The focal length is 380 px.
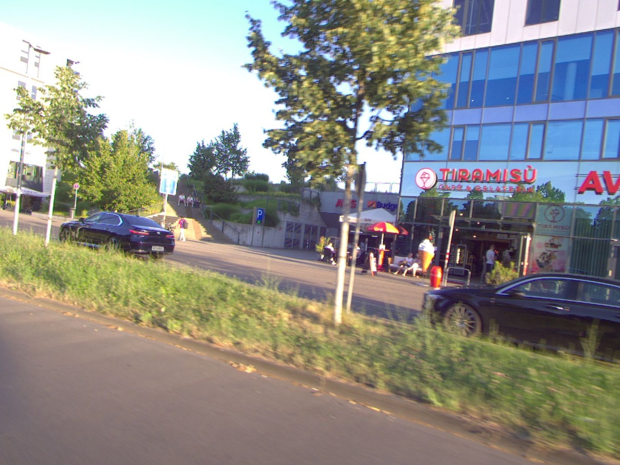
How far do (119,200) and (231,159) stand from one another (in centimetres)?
1191

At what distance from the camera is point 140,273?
28.1ft

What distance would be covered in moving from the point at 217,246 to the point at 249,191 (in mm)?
14166

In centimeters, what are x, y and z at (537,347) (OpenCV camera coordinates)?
(375, 182, 609)

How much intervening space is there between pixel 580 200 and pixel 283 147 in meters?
14.4

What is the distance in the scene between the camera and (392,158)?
6299mm

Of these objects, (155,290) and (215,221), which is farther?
(215,221)

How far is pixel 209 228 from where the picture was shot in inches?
1254

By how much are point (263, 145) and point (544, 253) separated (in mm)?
14288

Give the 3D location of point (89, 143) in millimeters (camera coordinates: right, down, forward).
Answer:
(-6601, -2561, 11905)

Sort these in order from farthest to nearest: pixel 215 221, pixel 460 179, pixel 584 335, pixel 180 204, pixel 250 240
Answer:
pixel 180 204 > pixel 215 221 > pixel 250 240 > pixel 460 179 > pixel 584 335

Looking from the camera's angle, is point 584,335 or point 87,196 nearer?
point 584,335

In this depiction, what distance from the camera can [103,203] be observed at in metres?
35.5

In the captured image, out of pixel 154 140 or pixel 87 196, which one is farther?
pixel 154 140

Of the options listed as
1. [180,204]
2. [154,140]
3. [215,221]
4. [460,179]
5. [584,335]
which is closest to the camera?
[584,335]

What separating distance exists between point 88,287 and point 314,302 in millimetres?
4576

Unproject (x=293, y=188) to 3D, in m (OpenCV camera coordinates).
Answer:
(-1.52, -4.15, 37.50)

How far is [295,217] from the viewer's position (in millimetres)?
34161

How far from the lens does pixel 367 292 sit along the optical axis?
39.4ft

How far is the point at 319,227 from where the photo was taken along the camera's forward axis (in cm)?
3765

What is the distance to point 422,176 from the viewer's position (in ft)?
61.2

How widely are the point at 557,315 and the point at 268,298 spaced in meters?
5.17

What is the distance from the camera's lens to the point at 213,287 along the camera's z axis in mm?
7614
